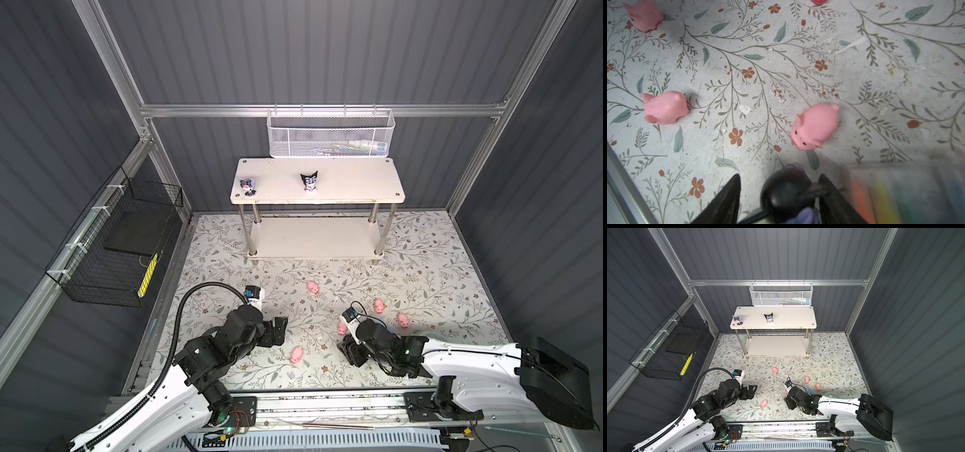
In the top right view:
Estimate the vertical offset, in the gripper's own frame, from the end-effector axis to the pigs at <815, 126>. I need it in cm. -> Up 3 centimetres
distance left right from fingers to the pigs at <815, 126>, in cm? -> Right 3 centimetres
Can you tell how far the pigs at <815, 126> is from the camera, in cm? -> Approx. 11 centimetres
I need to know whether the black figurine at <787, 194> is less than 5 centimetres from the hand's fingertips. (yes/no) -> Yes
